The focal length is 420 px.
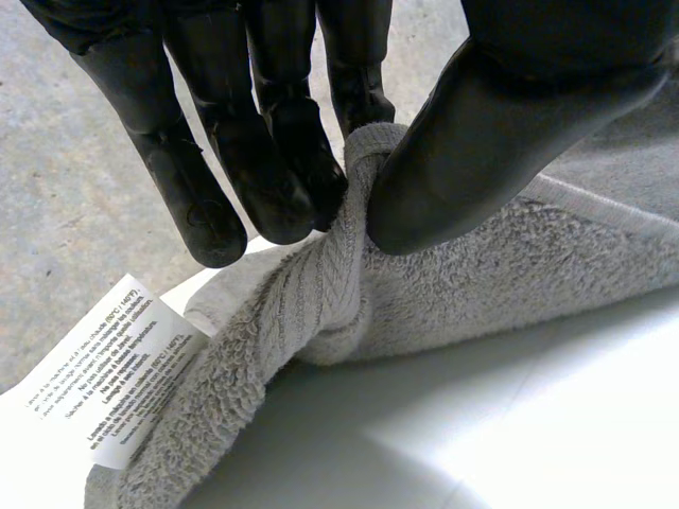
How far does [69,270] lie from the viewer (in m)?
0.531

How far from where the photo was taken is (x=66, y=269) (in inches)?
20.85

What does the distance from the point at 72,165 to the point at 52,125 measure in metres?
0.052

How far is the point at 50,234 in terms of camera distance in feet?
1.703

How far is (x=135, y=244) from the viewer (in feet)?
1.904

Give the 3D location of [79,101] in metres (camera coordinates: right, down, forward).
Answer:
(-0.340, -0.204, 0.537)

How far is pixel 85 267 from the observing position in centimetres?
54.3

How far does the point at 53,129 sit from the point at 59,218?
0.112 meters

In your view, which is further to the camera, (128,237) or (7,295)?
(128,237)

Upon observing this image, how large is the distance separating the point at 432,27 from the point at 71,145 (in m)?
0.832

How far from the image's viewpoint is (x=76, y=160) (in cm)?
53.6

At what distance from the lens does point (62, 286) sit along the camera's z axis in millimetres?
526

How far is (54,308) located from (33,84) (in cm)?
27.8

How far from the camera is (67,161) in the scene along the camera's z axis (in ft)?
1.738

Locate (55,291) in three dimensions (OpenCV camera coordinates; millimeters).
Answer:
(-361, 42, 523)

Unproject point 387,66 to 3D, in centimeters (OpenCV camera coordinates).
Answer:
(10.1, -41.3, 89.1)

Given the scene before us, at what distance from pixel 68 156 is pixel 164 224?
145 millimetres

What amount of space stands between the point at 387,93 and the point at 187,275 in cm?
57.1

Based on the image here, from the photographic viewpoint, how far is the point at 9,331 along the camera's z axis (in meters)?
0.494
